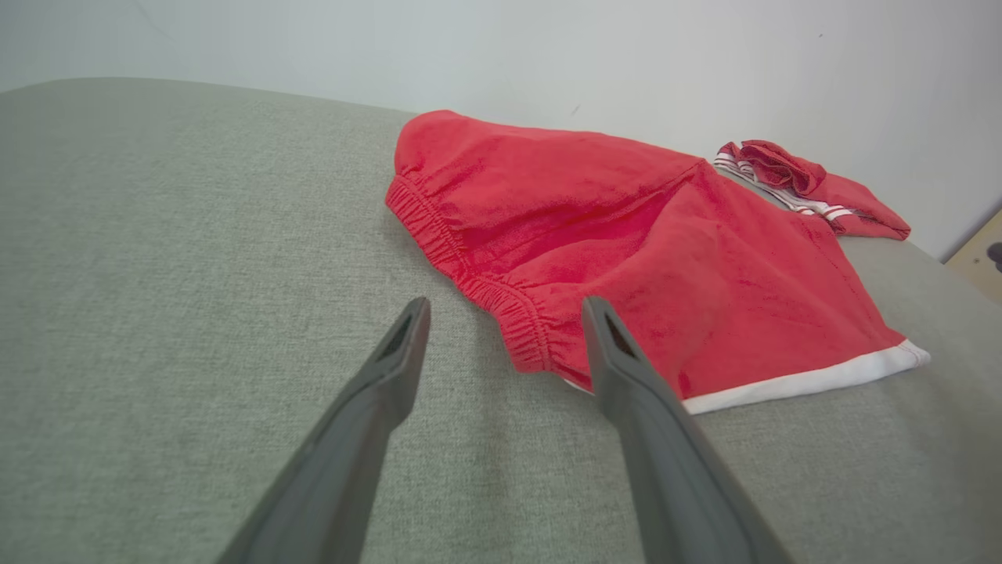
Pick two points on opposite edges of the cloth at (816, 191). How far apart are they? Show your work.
True span ≈ 23.2 cm
Endpoints: (728, 144), (904, 238)
Span in pixels = √((904 - 728)² + (238 - 144)²) = 200 px
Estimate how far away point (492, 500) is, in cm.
12.9
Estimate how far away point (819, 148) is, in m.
0.699
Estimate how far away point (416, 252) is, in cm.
19.6
